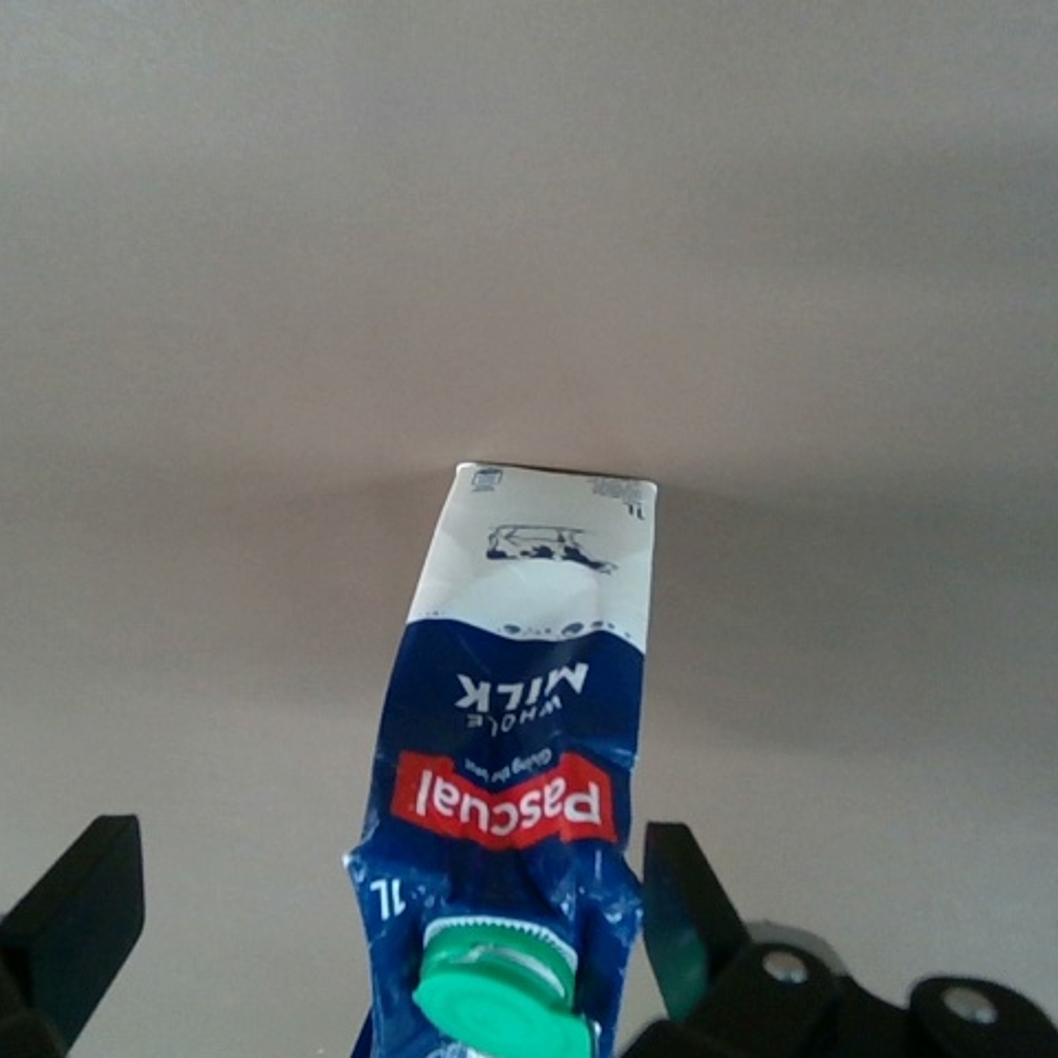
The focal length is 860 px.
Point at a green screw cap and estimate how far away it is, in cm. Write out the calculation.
Position in the image: (492, 990)
Opposite edges: (417, 987), (574, 987)
Size in pixels = 574 - 417 = 157 px
True size ≈ 3.0 cm
Distance = focal length × true size / size in pixels = 860 × 3.0 / 157 = 16.4 cm
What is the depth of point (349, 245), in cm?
29.3
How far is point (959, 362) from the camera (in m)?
0.28
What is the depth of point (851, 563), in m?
0.32
